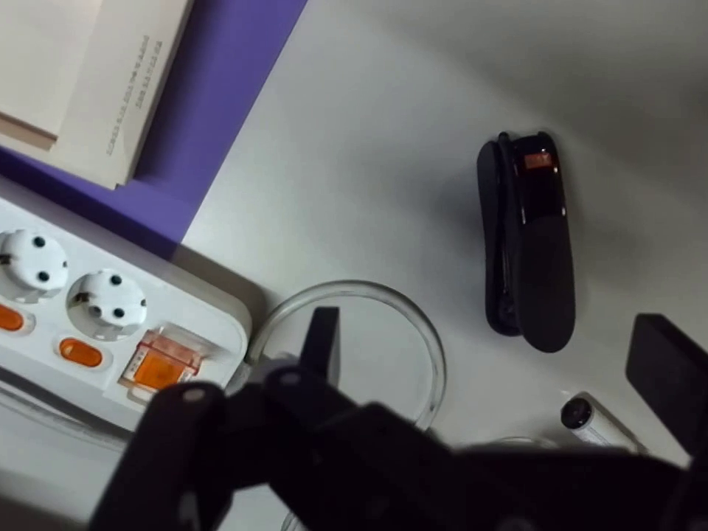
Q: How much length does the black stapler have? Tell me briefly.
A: About 0.120m, I think.
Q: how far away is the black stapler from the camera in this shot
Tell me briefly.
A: Approximately 0.304m.
